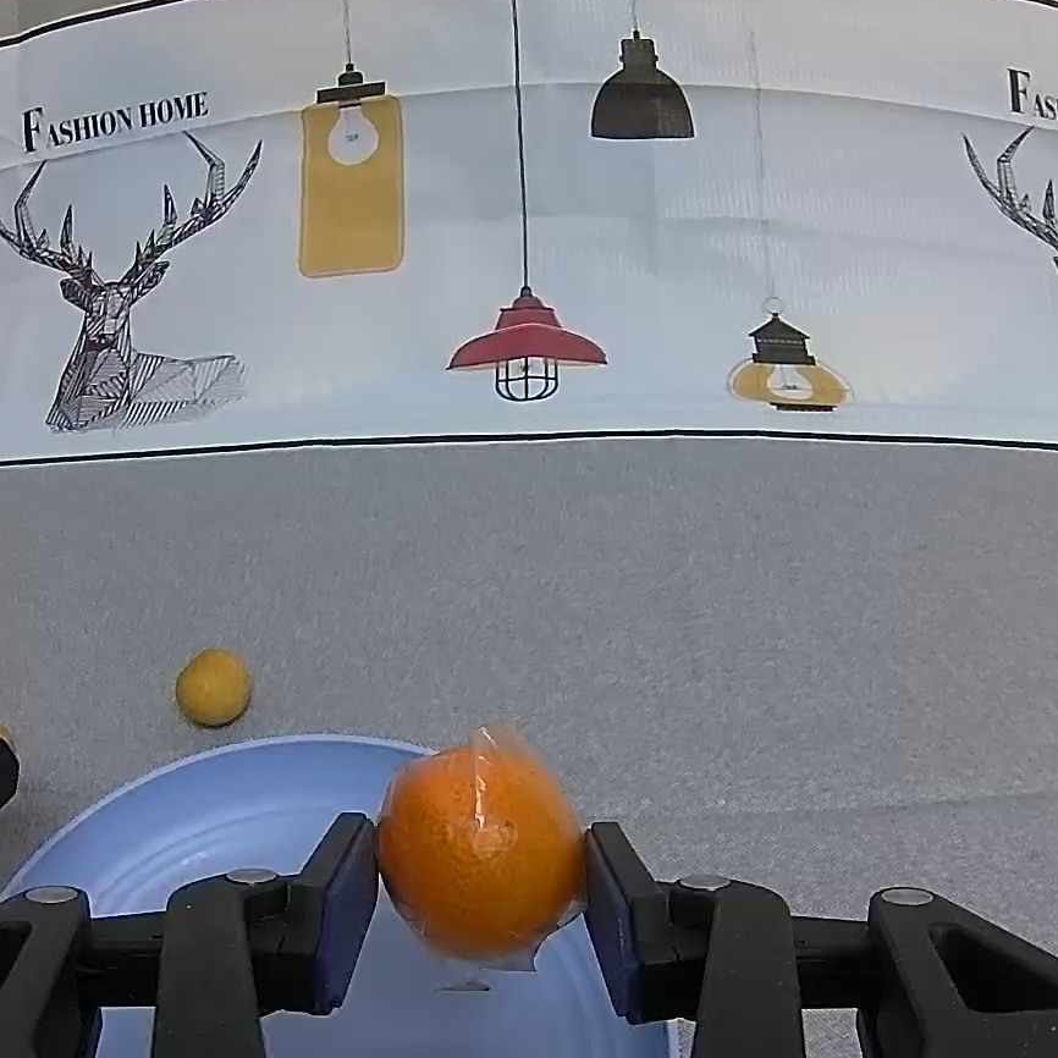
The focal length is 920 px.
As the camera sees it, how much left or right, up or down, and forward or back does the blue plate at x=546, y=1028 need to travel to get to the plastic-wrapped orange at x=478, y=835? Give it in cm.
1.8 cm left, 7.7 cm up, 9.6 cm back
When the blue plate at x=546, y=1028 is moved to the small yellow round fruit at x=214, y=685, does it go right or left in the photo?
Left
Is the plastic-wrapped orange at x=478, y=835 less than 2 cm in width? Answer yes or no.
No
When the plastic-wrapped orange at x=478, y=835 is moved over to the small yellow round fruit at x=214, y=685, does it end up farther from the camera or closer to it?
Farther
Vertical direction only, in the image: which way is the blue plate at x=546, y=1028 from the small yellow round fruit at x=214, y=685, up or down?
Down
